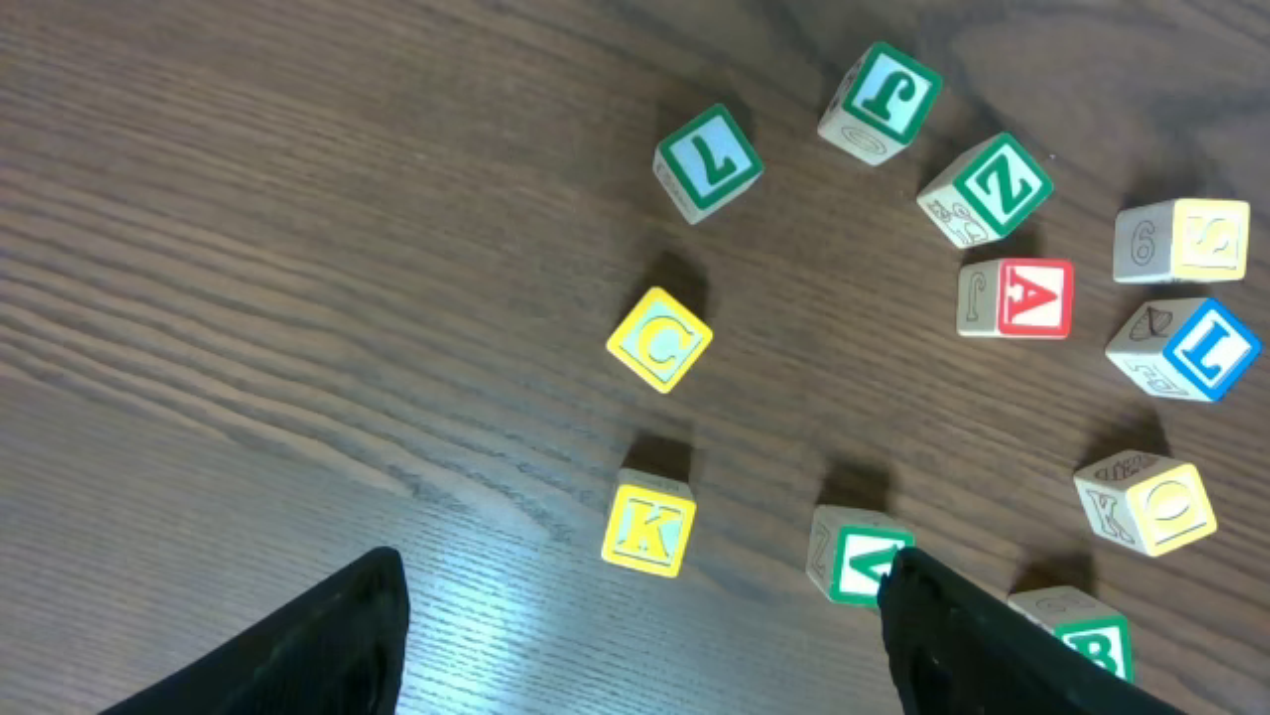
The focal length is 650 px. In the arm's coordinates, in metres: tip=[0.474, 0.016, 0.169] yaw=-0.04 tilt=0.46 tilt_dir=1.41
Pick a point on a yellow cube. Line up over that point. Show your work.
Yellow cube: pixel (659, 340)
Where the gripper would land: (612, 438)
Error right in the picture ≈ 0.016 m
Error up in the picture ≈ 0.041 m
Picture right, in the arm's axes = (cos(yaw), sin(yaw)) = (cos(-0.04), sin(-0.04)) = (0.999, -0.040)
Picture up, in the arm's axes = (-sin(yaw), cos(yaw)) = (0.040, 0.999)
Move = error right × picture right + error up × picture up = 0.016 × (0.999, -0.040) + 0.041 × (0.040, 0.999) = (0.018, 0.040) m
New position = tip + move = (0.474, 0.016) + (0.018, 0.040) = (0.492, 0.056) m
Distance to move = √(0.018² + 0.040²) = 0.044 m
Already lined up (within 0.02 m)? 0.044 ≥ 0.02, so no
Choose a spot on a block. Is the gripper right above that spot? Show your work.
Block: pixel (1183, 348)
Where the gripper would land: (612, 438)
Error right in the picture ≈ 0.220 m
Error up in the picture ≈ 0.041 m
Picture right, in the arm's axes = (cos(yaw), sin(yaw)) = (cos(-0.04), sin(-0.04)) = (0.999, -0.040)
Picture up, in the arm's axes = (-sin(yaw), cos(yaw)) = (0.040, 0.999)
Move = error right × picture right + error up × picture up = 0.220 × (0.999, -0.040) + 0.041 × (0.040, 0.999) = (0.221, 0.032) m
New position = tip + move = (0.474, 0.016) + (0.221, 0.032) = (0.695, 0.048) m
Distance to move = √(0.221² + 0.032²) = 0.223 m
Lined up (within 0.02 m)? 0.223 ≥ 0.02, so no
